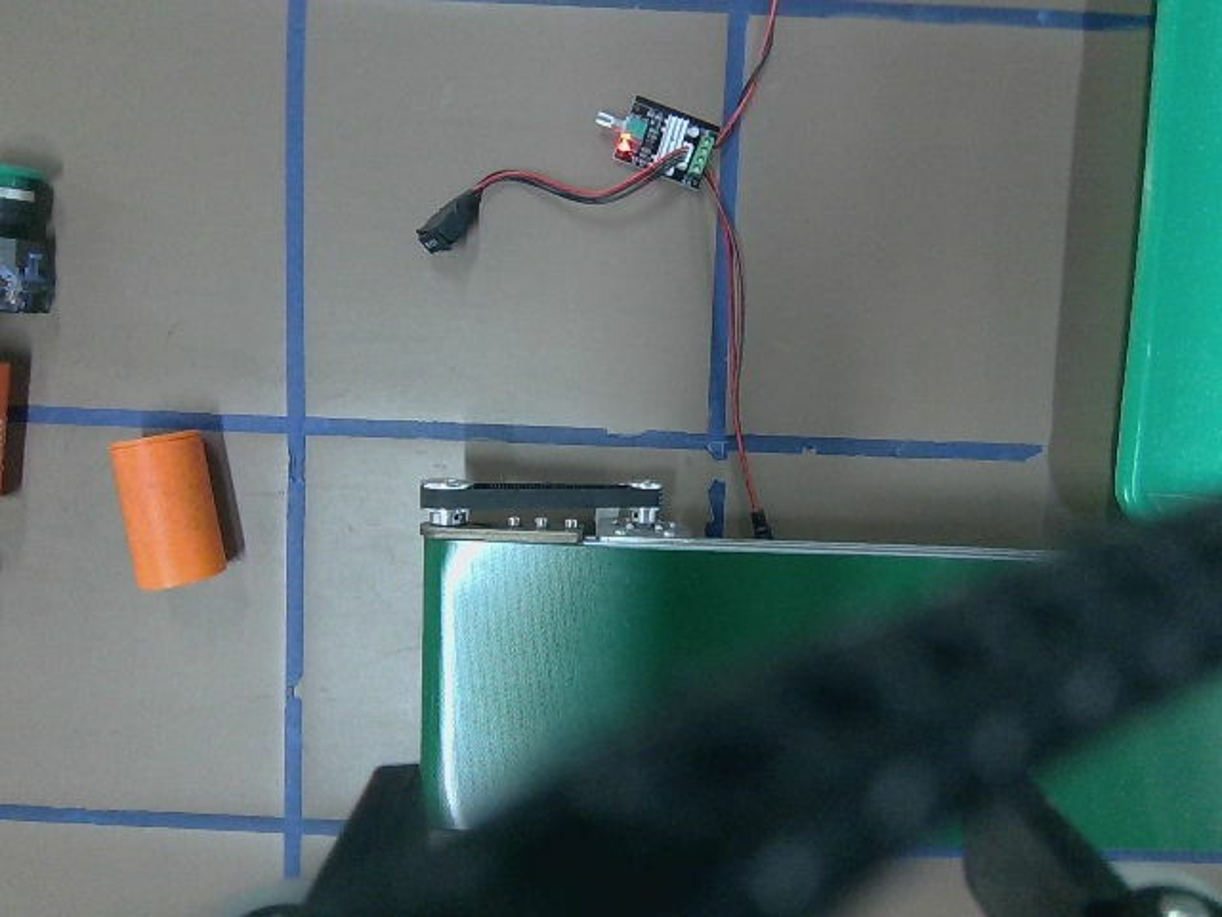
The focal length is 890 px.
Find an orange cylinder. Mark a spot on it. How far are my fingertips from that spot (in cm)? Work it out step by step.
Where the fingertips would meet: pixel (685, 779), depth ≈ 16.0 cm
Orange cylinder: pixel (163, 482), depth ≈ 47.3 cm
Forward = object depth - fingertip depth = 47.3 - 16.0 = 31.3 cm
Right of the fingertips ≈ -25.5 cm
Down from the fingertips ≈ -4.7 cm
Straight-line distance = sqrt(forward^2 + right^2 + down^2) = sqrt(31.3^2 + (-25.5)^2 + (-4.7)^2) = 40.6 cm
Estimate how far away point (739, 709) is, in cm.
14.1
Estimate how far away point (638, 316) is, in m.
0.499
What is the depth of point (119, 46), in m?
0.485
